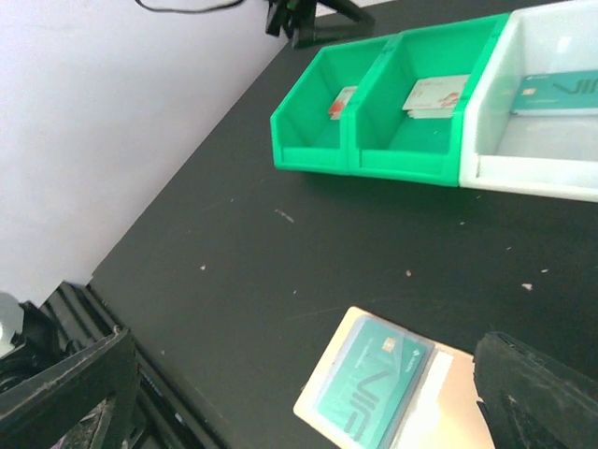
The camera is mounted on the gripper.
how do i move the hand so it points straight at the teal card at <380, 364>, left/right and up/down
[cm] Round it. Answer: 6 centimeters to the right / 15 centimeters down
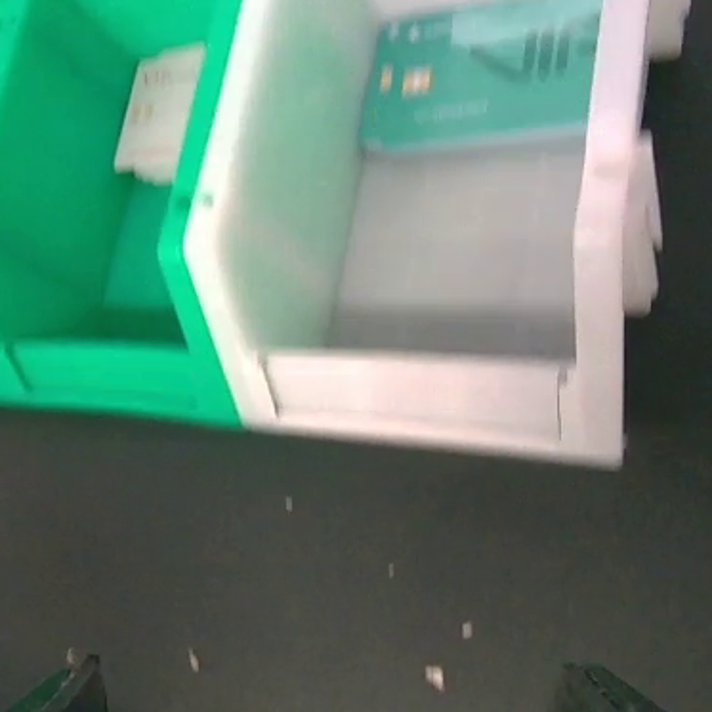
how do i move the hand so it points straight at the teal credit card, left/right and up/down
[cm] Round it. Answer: 6 centimeters to the right / 7 centimeters up
